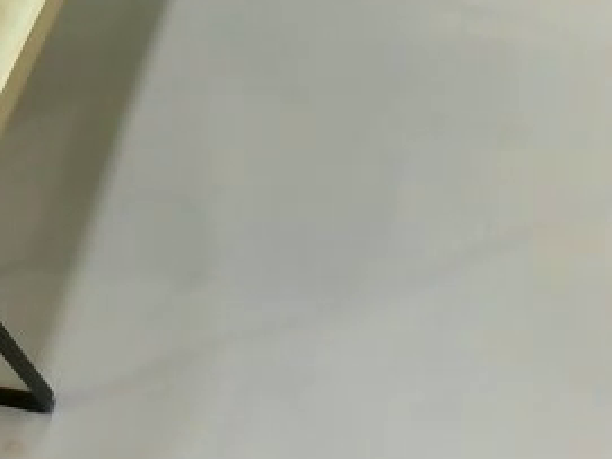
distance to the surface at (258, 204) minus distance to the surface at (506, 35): -7.8 centimeters.
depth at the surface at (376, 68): 57.7 centimeters.
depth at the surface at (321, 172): 52.5 centimeters.
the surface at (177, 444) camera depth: 42.6 centimeters.
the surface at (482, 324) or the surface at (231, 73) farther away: The surface at (231, 73).
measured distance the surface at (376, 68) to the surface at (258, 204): 14.2 centimeters.
